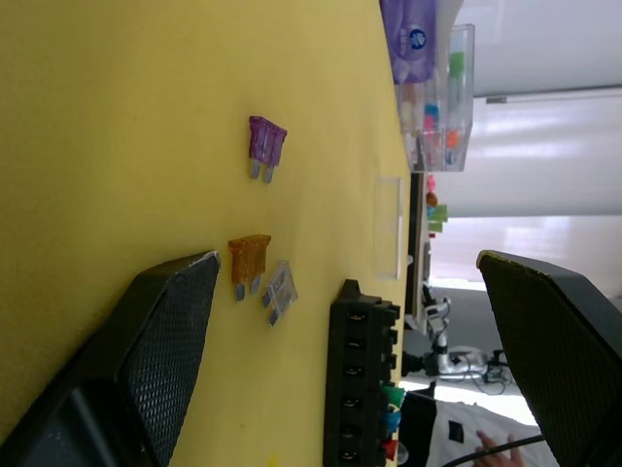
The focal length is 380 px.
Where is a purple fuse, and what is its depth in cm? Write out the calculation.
Position in the image: (268, 135)
Edge pixels: (267, 121), (267, 182)
Span in pixels = 182 − 121 = 61 px
Physical span ≈ 2.2 cm
Distance = focal length × physical span ÷ span in pixels = 380 × 2.2 ÷ 61 = 13.7 cm
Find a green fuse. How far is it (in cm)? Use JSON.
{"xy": [396, 394], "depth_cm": 21.9}
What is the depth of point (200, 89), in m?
0.099
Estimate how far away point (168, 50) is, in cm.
8.7
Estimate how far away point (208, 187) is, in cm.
10.3
